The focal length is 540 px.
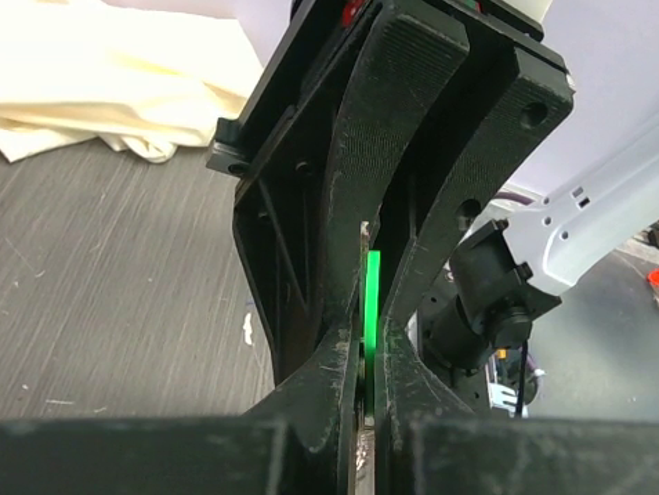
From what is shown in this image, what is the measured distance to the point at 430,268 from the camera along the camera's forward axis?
159mm

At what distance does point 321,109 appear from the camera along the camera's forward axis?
14.9 cm

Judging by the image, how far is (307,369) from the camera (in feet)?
0.335

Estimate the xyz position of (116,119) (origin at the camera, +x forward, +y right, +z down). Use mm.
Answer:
(528, -199, -120)

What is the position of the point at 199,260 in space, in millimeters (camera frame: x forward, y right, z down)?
(500, -116, 12)

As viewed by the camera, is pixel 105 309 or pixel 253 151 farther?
pixel 105 309

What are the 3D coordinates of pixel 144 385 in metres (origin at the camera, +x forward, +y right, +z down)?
(0.409, -0.137, 0.102)

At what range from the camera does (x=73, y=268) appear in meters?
0.452

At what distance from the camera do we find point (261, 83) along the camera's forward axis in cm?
17.2

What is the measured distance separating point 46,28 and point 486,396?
530 millimetres

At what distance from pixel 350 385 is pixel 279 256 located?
92mm

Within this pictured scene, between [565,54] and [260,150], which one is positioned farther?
[565,54]

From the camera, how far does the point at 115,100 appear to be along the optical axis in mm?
513

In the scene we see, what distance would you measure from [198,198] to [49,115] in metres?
0.147

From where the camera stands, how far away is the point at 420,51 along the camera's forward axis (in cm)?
12.3

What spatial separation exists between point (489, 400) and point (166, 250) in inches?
13.03

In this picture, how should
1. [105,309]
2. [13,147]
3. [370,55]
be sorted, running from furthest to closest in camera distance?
[13,147]
[105,309]
[370,55]

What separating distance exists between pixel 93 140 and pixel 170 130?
74 mm

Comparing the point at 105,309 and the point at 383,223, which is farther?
the point at 105,309

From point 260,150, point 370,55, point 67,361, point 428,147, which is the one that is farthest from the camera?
point 67,361

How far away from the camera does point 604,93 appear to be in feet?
2.161

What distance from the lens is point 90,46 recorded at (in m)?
0.526

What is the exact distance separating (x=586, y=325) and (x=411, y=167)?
56.4 cm
